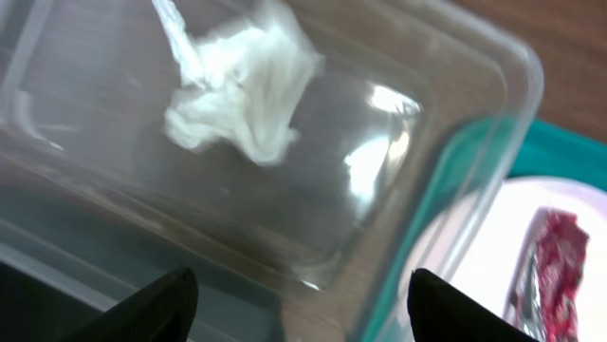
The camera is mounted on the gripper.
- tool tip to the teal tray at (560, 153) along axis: 15 centimetres
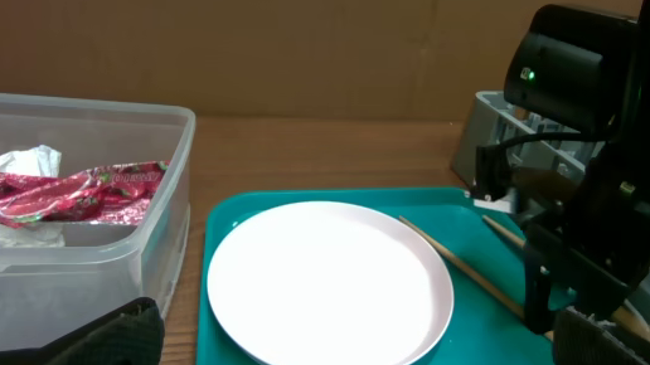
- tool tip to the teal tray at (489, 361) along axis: 13 centimetres
